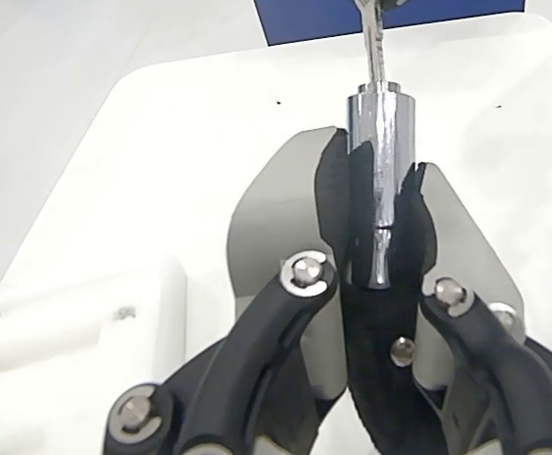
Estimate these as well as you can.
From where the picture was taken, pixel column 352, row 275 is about 11.5 centimeters away.
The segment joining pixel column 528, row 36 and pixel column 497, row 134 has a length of 19.4 centimeters.
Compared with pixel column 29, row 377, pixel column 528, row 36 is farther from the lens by 14.5 centimeters.
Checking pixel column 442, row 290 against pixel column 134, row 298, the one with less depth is pixel column 442, row 290.
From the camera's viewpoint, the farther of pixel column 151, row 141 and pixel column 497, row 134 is pixel column 151, row 141.
